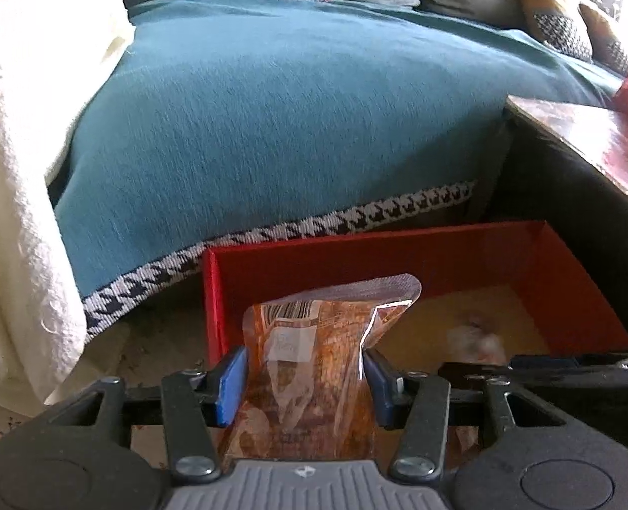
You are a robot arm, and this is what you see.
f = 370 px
camera range to the point at (279, 109)	20.8cm
the point at (467, 55) distance from lens	33.8cm
line length the point at (467, 55) to the point at (465, 72)	7.7cm
greater camera distance (the point at (465, 72), the point at (332, 363))	The point at (465, 72)
direct distance the point at (542, 263)–the point at (332, 363)	24.7cm
the point at (73, 30) camera range	17.9cm
